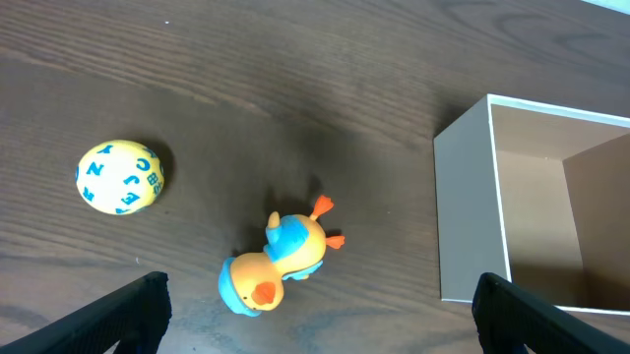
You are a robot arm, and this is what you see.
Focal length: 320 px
A horizontal scan of the image sees the ball at column 119, row 178 before the orange-and-yellow duck toy at column 254, row 271. At which edge, right or left, does the scan finish?
Answer: Right.
Which word wrongly describes where the orange-and-yellow duck toy at column 254, row 271 is relative to the ball at column 119, row 178, left or right?
Answer: Left.
Which way should a virtual pan shift the view, right or left, so that the box at column 533, row 157 drifts toward the centre?
Answer: Right.
Which way, left or right, should the robot turn its wrist to bring the box at column 533, row 157 to the middle of the picture?
Answer: Right.
